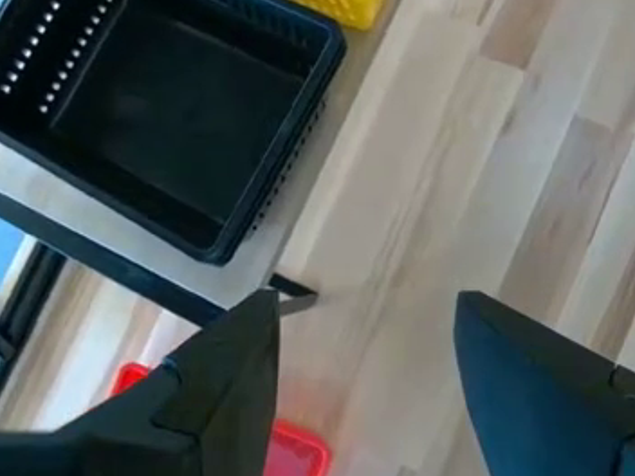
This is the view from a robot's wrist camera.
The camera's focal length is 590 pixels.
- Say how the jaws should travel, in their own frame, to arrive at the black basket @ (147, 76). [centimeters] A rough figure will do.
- Go 10 centimeters to the left, 2 centimeters up and 22 centimeters forward.
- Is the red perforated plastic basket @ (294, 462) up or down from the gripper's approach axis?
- You'd move down.
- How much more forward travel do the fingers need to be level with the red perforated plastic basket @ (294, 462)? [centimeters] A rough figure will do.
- The red perforated plastic basket @ (294, 462): 24 centimeters.
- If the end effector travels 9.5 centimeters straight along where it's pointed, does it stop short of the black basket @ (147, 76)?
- yes
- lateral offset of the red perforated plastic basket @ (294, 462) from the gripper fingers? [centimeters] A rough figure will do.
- Probably 3 centimeters to the left.
